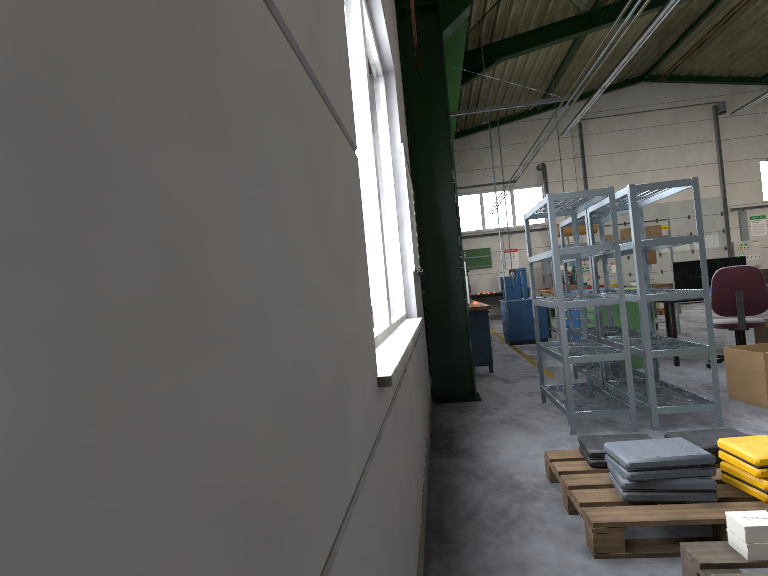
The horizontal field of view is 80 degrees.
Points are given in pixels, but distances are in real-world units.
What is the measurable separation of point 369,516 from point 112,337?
718 millimetres

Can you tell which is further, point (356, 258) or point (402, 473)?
point (402, 473)

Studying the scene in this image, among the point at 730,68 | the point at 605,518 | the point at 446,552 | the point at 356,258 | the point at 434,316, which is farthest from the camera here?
the point at 730,68

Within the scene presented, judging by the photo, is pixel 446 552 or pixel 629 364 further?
pixel 629 364

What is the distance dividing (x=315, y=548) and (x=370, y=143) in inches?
74.48

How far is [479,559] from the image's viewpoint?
6.070 ft

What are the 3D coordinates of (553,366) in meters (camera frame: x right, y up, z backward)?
(2.151, -0.996, -5.772)

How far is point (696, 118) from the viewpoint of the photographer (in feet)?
44.284

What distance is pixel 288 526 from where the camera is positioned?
425 mm

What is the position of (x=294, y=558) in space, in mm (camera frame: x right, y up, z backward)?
(-85, -257, -432)

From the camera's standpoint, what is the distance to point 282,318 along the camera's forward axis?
461 millimetres

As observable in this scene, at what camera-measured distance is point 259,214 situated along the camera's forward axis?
425mm

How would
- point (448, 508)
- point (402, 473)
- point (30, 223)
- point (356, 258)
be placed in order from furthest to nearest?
point (448, 508) → point (402, 473) → point (356, 258) → point (30, 223)

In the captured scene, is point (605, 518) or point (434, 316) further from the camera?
point (434, 316)

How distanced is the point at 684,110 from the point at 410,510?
633.47 inches

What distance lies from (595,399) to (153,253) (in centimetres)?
377.8

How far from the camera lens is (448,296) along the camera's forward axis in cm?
455.6

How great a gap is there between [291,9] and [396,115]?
9.159ft

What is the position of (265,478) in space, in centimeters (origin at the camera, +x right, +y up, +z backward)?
(-10.0, -16.0, -38.3)

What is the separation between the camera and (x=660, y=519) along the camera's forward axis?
176.0 cm

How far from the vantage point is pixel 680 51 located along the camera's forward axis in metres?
12.226

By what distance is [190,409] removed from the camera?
281mm

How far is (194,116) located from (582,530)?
89.78 inches
